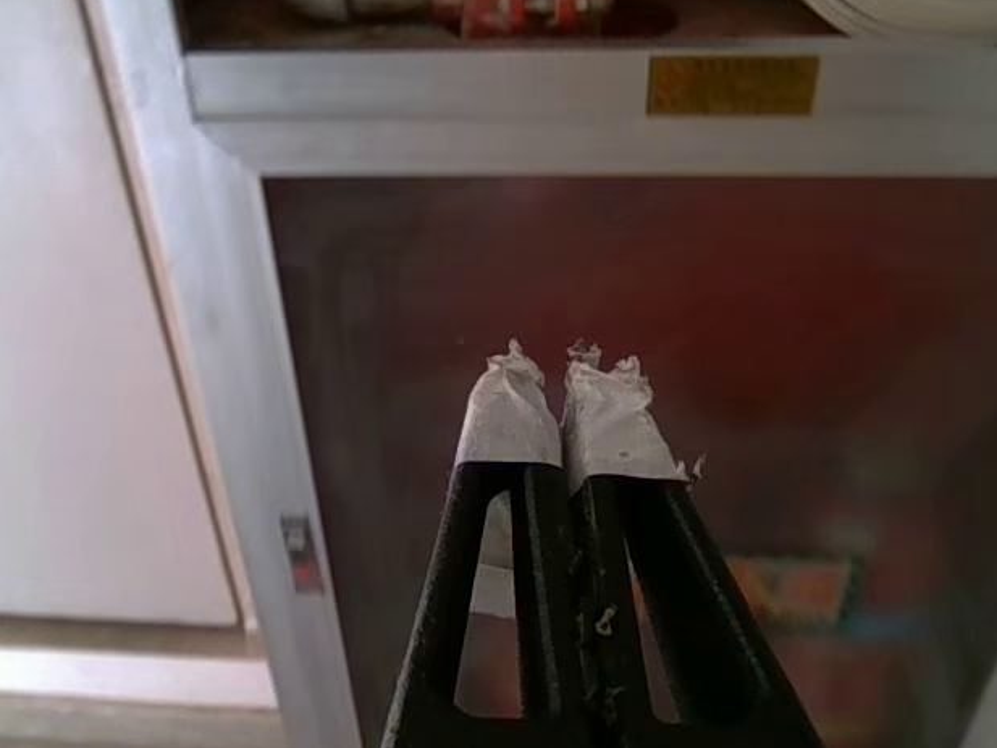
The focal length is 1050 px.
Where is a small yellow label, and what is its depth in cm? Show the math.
Pixel: (703, 84)
Endpoints: (648, 85), (816, 85)
Apparent size = 816 − 648 = 168 px
True size ≈ 9.3 cm
Distance = focal length × true size / apparent size = 1050 × 9.3 / 168 = 58.1 cm
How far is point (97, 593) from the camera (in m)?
1.264
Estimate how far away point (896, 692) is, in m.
0.912
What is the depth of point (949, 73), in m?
0.568
